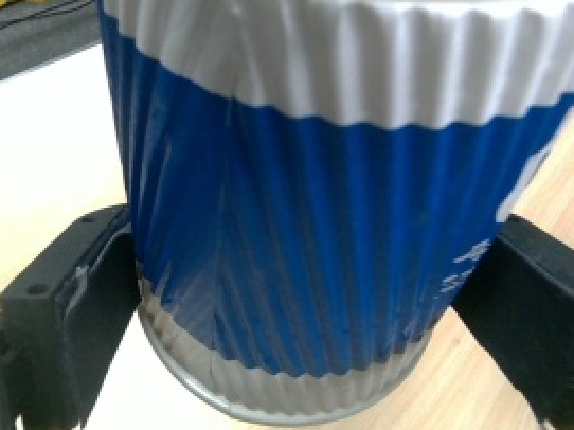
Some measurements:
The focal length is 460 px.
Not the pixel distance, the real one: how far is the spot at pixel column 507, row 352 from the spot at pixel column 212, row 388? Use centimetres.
Roughly 5.2 centimetres

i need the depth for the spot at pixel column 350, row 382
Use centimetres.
Roughly 8.6 centimetres

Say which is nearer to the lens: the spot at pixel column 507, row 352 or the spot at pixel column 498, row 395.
The spot at pixel column 507, row 352

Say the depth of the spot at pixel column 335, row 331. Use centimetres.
Roughly 7.3 centimetres

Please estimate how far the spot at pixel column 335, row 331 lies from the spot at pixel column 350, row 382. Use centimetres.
Roughly 1.8 centimetres

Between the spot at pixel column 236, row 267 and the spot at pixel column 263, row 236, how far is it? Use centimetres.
Roughly 0.8 centimetres

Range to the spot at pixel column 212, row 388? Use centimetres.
Roughly 8.9 centimetres

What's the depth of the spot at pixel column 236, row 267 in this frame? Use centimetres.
Roughly 6.6 centimetres

